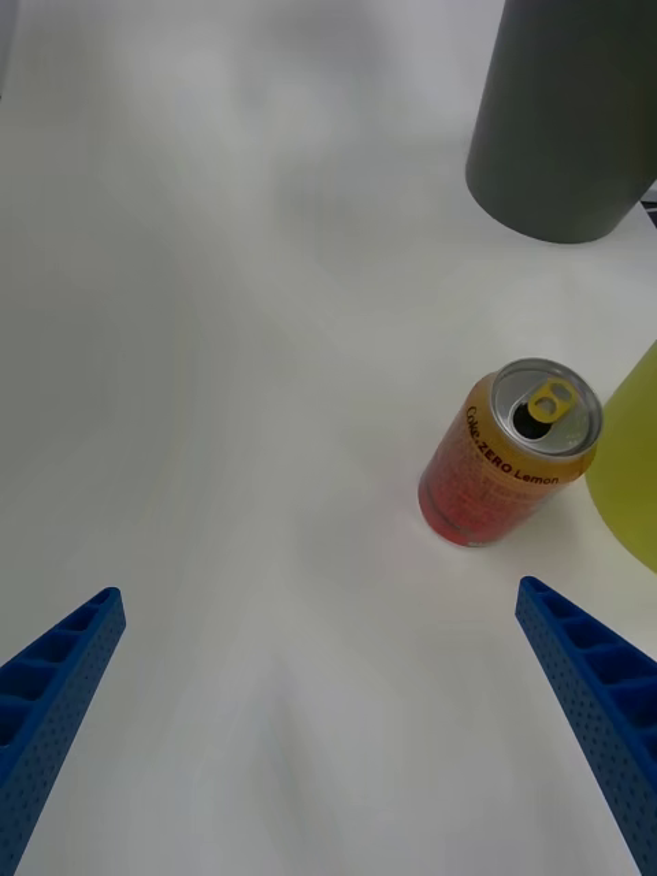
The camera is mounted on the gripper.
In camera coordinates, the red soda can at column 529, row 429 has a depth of 244 mm.
